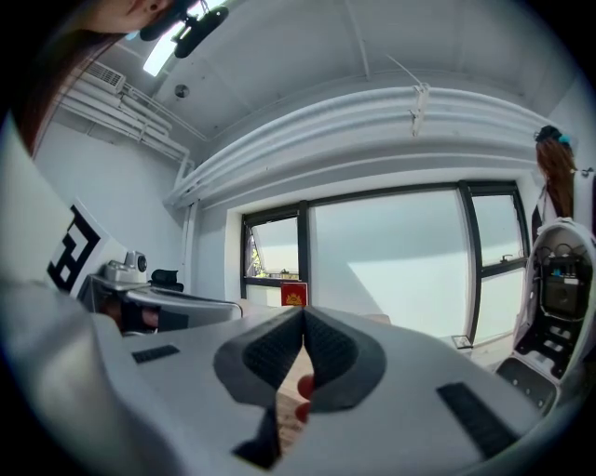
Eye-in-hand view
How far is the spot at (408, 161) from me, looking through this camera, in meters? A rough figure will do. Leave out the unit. 0.89
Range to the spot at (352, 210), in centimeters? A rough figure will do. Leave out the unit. 138
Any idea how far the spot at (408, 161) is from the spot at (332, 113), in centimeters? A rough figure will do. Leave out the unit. 72
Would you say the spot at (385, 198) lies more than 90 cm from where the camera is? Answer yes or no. Yes
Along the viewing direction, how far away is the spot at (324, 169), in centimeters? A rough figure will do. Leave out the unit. 118
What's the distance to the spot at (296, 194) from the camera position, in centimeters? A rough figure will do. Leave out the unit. 135
